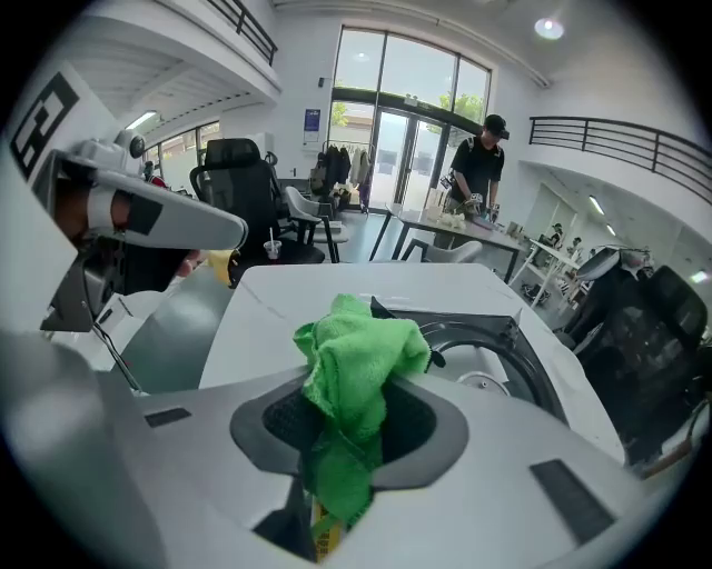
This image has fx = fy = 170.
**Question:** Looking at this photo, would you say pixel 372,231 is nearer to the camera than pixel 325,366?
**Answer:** Nope

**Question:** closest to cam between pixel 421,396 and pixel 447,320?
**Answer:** pixel 421,396

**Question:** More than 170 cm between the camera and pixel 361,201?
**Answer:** Yep

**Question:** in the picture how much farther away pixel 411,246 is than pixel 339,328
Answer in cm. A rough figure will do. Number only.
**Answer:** 90

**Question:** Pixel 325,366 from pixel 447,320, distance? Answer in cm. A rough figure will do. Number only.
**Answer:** 15

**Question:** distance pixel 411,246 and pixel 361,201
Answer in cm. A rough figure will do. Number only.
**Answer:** 300

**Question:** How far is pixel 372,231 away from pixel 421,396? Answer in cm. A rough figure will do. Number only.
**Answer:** 306

